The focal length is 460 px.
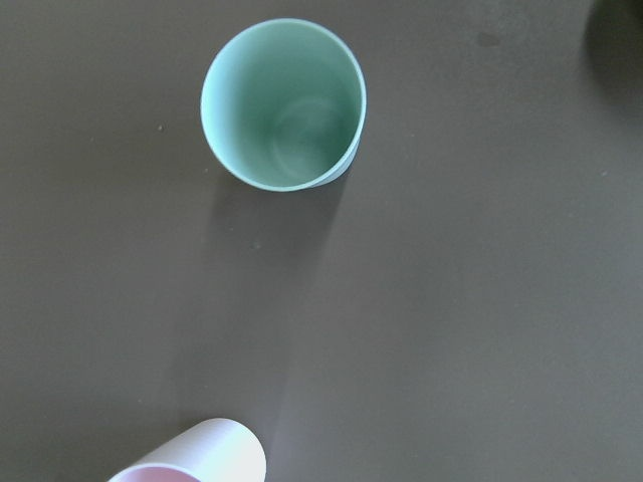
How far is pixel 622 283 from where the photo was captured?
0.858 feet

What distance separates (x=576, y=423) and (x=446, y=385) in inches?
2.96

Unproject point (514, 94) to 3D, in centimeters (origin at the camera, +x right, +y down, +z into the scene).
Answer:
(11.1, -8.4, 26.9)

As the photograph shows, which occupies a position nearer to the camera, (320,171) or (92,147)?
(320,171)

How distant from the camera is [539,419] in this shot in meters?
0.269

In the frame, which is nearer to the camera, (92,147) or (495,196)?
(495,196)

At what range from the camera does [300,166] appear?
0.941 feet

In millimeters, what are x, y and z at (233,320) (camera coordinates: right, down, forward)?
(-57, 52, 294)

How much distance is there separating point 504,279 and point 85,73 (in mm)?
297

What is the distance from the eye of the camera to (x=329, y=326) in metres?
0.286

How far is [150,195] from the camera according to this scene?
0.990 feet

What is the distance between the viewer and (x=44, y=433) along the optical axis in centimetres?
31.4

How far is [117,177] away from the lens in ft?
1.001

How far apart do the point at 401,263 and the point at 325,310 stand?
5.5 centimetres

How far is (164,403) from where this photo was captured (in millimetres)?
302

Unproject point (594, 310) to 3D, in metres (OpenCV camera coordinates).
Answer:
(0.154, 0.041, 0.264)

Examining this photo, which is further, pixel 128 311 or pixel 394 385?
pixel 128 311

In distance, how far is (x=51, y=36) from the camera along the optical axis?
0.311 meters

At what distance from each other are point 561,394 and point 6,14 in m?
0.432

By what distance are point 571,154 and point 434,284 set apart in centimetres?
10.7

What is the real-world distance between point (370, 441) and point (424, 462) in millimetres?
34
